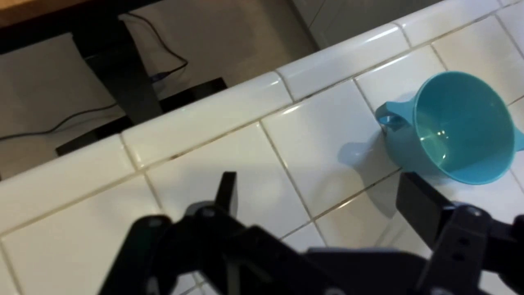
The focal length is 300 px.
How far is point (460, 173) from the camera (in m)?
0.269
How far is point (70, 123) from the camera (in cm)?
100.0
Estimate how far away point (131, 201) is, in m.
0.247
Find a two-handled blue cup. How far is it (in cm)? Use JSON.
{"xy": [453, 137], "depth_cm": 30.3}
